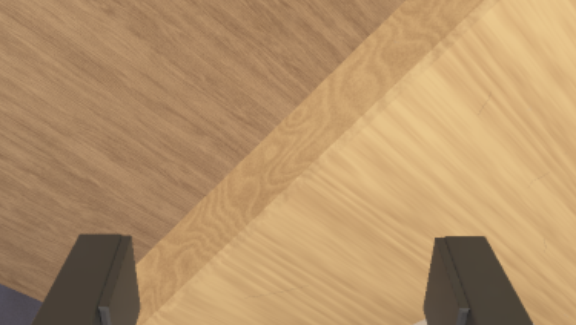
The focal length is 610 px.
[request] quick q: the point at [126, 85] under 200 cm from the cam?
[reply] Yes.
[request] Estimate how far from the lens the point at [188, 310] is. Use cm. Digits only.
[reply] 18.3
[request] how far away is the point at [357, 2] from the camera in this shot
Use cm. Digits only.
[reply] 105.8
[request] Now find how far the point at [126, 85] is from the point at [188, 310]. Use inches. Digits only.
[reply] 35.4
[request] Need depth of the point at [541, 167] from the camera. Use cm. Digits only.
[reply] 19.0
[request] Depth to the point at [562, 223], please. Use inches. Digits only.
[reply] 8.2
